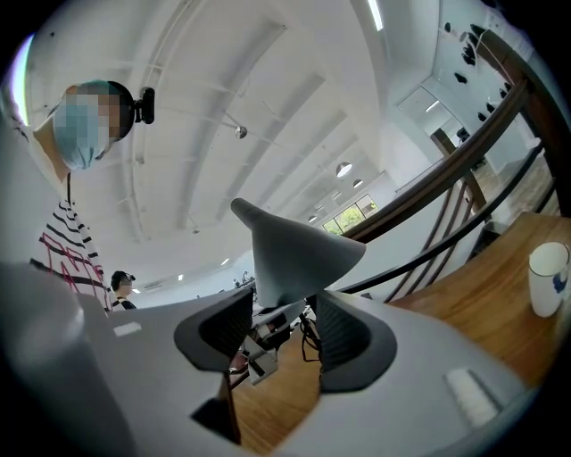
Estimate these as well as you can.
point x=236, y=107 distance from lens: 7.0 ft
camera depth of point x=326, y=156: 16.2 ft
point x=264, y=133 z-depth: 10.2 ft
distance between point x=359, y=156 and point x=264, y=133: 15.9 ft
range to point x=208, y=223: 16.2 ft
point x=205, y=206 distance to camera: 14.0 ft
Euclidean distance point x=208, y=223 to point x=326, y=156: 17.8 ft
